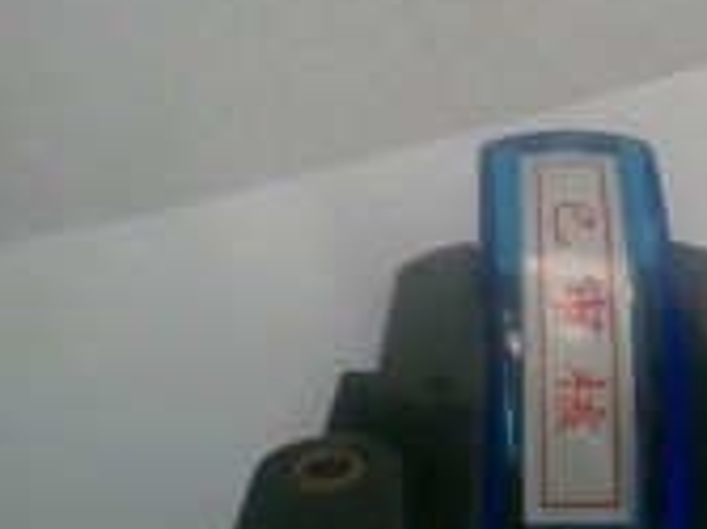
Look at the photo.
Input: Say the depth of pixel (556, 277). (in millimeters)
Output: Somewhere near 91 millimeters.
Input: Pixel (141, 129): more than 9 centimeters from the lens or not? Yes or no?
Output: yes
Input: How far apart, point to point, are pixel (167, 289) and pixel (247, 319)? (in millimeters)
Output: ~14 millimeters
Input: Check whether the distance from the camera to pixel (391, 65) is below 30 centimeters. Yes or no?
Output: yes
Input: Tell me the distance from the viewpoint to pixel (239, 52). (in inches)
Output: 6.8 inches or so.
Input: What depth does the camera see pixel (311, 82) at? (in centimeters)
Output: Maybe 16.7 centimeters.
